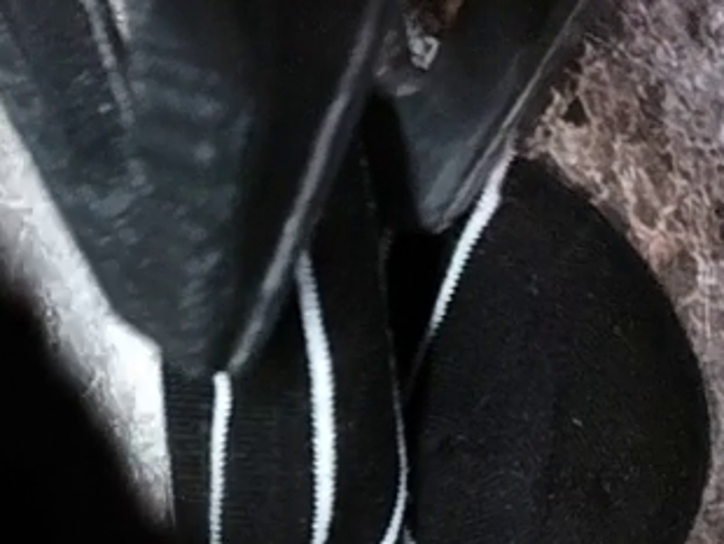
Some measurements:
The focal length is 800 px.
Operator: Looking at this photo, what's the depth of point <433, 8>? Tell me briefly.
Robot: Around 10.0 cm.
Operator: Estimate the distance between the camera and point <351, 528>. Tell me briefly.
Robot: Roughly 8.1 cm from the viewpoint.
Operator: Farther one, point <110, 108> or point <456, 295>? Answer in a sentence.
Robot: Point <456, 295> is the farther one.
Operator: Find the depth of point <596, 300>. Answer in a sentence.
Robot: The depth is 9.2 cm.
Operator: Which is nearer to the camera, would you say: point <15, 180> or point <442, 113>? Answer in a sentence.
Robot: Point <442, 113> is closer to the camera.
Operator: How far apart, point to point, are point <456, 295> and point <433, 8>? Tell me briefly.
Robot: Somewhere around 3.8 cm.
Operator: Roughly how far is point <110, 108> from point <15, 180> in the actual scene? Tell me briefly.
Robot: roughly 5.3 cm
